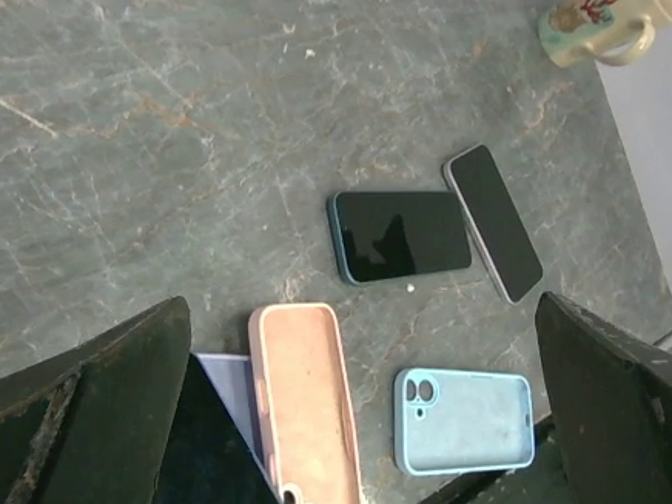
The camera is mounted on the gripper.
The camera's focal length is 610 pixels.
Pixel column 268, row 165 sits 427 mm from the camera.
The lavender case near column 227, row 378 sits 366 mm from the camera.
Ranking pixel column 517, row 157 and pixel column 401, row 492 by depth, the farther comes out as pixel column 517, row 157.
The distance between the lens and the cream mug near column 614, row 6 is 629 mm.
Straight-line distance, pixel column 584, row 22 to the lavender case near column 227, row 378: 565 mm.
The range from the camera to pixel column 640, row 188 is 789 mm.
